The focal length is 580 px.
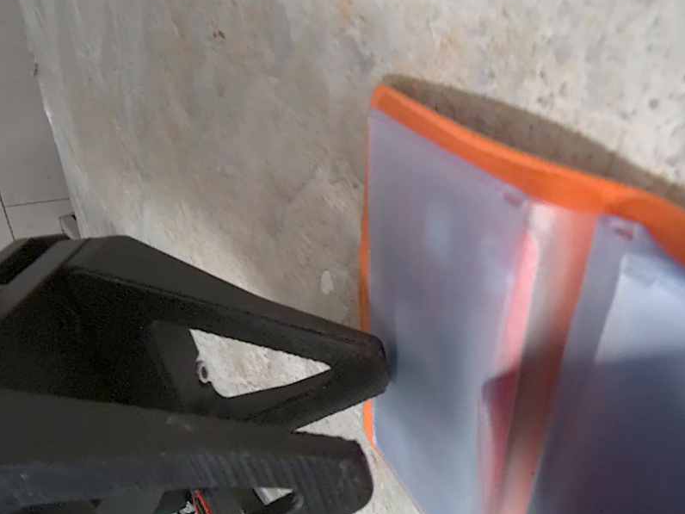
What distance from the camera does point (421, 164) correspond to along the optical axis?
0.412 feet

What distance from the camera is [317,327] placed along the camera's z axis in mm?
150

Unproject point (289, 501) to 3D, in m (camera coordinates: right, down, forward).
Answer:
(-0.011, 0.048, 0.121)

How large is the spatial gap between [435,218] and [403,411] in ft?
0.181

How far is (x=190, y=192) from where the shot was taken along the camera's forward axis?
0.281 metres

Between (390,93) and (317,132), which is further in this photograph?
(317,132)

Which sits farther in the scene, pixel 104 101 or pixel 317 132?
pixel 104 101

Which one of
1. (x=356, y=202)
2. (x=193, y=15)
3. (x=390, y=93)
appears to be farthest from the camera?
(x=193, y=15)

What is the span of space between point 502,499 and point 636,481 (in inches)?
1.55

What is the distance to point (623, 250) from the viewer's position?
82 millimetres

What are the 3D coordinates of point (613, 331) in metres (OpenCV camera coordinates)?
(0.042, 0.011, 0.084)

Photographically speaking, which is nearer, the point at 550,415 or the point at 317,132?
the point at 550,415

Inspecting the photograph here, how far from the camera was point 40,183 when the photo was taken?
60.2 cm

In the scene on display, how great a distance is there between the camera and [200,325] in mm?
156

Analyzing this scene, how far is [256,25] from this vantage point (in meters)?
0.191

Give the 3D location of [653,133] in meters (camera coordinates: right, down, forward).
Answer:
(0.046, -0.017, 0.083)

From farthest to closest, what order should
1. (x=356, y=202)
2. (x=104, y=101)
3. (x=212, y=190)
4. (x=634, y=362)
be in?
1. (x=104, y=101)
2. (x=212, y=190)
3. (x=356, y=202)
4. (x=634, y=362)

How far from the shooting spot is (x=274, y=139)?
0.651ft

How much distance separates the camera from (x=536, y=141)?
10.3cm

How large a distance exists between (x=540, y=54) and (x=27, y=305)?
120 millimetres

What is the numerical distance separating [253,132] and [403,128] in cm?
9.0

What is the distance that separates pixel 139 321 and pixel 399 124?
0.081 metres

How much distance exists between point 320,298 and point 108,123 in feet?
0.757
